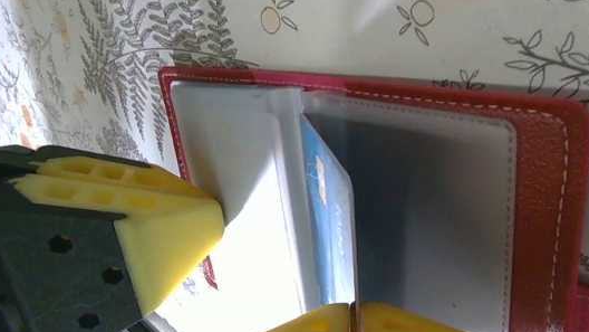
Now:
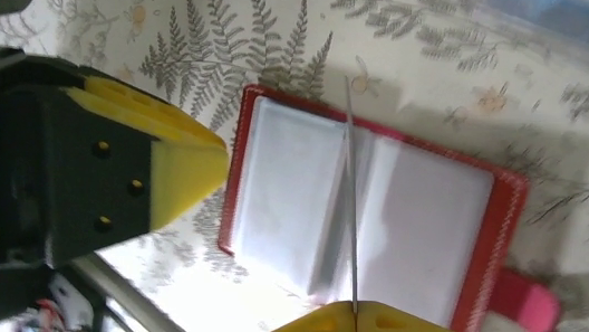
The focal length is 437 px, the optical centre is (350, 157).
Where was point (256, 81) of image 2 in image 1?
[170, 61]
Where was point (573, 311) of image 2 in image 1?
out of view
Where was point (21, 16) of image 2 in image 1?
[3, 63]
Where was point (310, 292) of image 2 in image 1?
out of view
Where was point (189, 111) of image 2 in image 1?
[134, 122]
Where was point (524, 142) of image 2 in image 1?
[556, 28]
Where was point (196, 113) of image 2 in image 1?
[141, 122]
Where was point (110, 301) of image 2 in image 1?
out of view
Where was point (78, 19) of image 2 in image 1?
[31, 49]
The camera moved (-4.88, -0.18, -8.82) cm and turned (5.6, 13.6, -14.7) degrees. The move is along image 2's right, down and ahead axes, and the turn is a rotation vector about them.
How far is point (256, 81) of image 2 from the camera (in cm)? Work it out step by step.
In image 1: (170, 61)
Lens distortion: small
Corrected for the turn = (170, 61) rotated by (-5.6, -13.6, 14.7) degrees = (70, 34)
Disparity in x = 70 - 256 = -186 px
Pixels from centre = 70 - 350 = -280 px
Depth = (focal length * move right - pixels from centre * move ahead) / disparity = (437 * (-4.88) - (-280) * (-8.82)) / (-186) = (-2132.56 - 2469.6) / (-186) = -4602.16 / (-186) = 24.7 cm
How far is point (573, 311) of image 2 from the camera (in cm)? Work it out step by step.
In image 1: out of view, so can't triangulate
Depth by eye ≈ 17.3 cm
